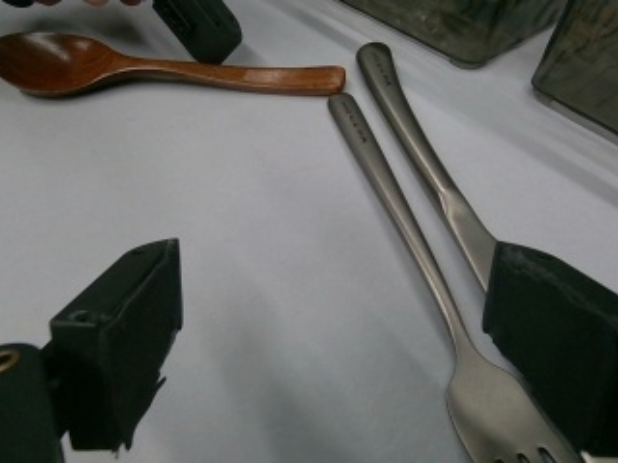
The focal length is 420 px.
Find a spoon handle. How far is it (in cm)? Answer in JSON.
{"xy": [286, 81], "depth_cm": 20.0}
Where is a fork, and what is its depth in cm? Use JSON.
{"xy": [506, 431], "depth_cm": 10.4}
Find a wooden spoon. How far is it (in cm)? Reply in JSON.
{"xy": [56, 64], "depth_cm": 21.8}
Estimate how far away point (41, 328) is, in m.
0.138
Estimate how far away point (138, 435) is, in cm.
11.6
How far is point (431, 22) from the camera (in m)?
0.204
